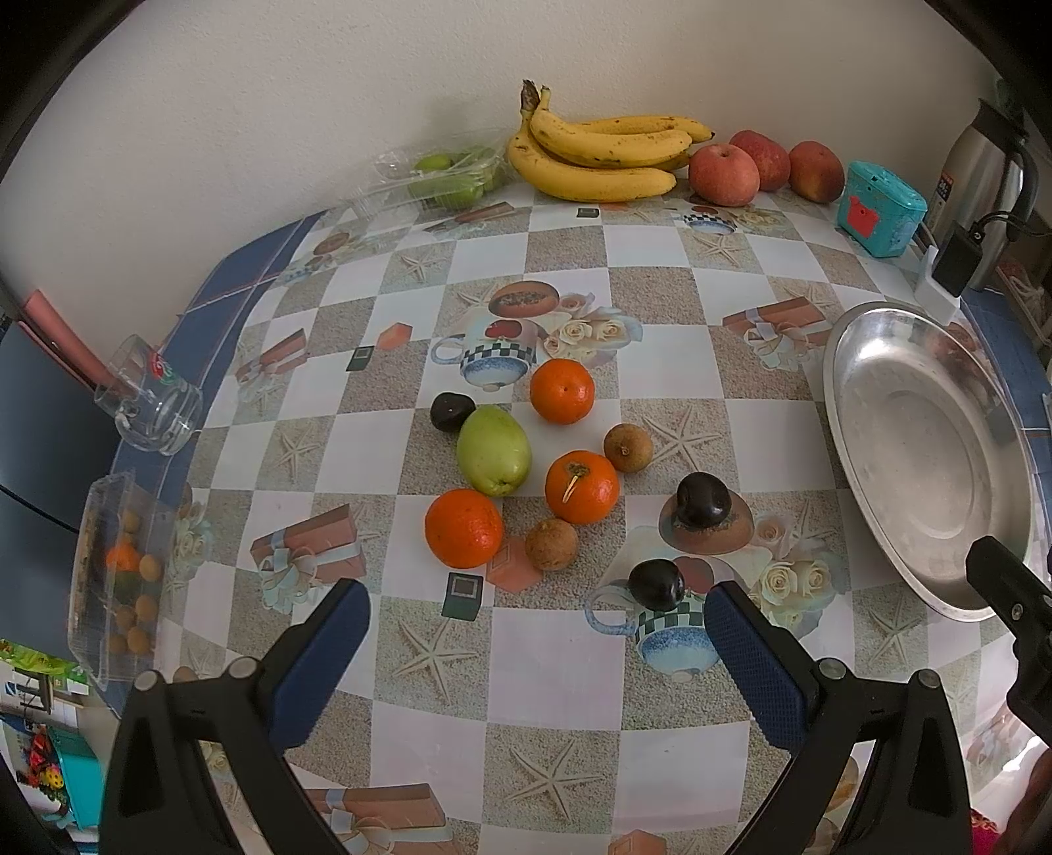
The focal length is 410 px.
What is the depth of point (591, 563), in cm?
20.4
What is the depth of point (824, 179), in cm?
28.3
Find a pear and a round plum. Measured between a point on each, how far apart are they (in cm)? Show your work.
Pear: pixel (494, 449), depth ≈ 20.3 cm
Round plum: pixel (656, 584), depth ≈ 17.1 cm
Offset across the image ≈ 9.7 cm
Depth offset = 20.3 - 17.1 = 3.2 cm
Straight-line distance = √(offset across the image² + depth offset²) = √(9.7² + 3.2²) = 10.2 cm
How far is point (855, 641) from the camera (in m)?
0.155
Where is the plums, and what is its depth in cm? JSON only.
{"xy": [704, 500], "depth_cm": 18.8}
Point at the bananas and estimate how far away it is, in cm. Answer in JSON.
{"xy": [602, 155], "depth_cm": 30.1}
